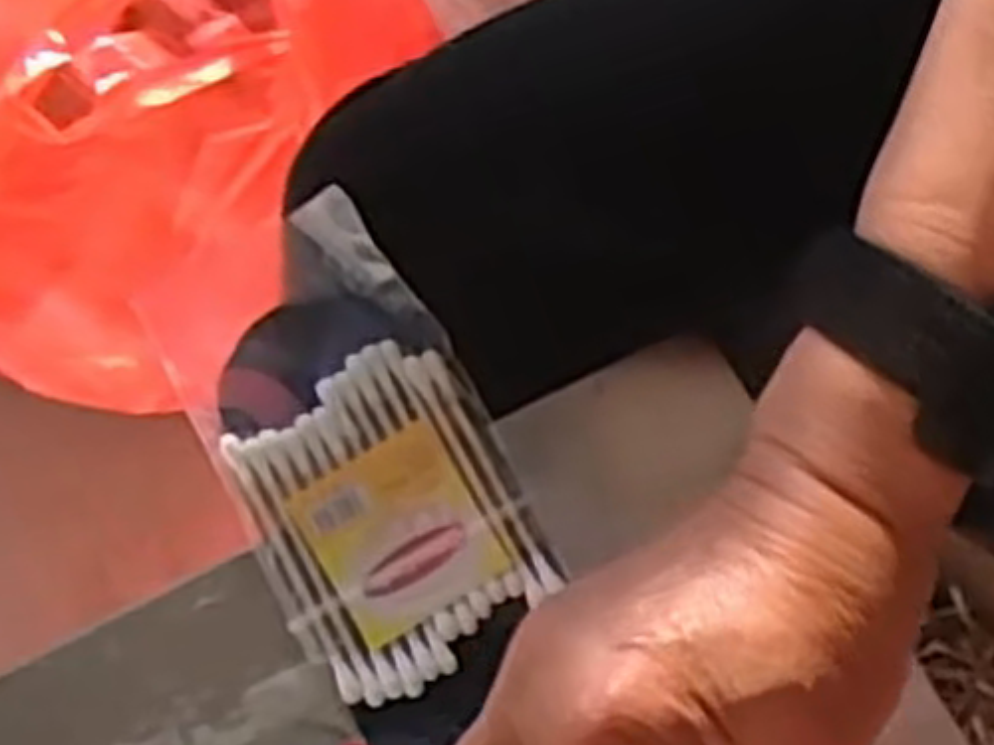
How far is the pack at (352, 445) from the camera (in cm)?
36.3
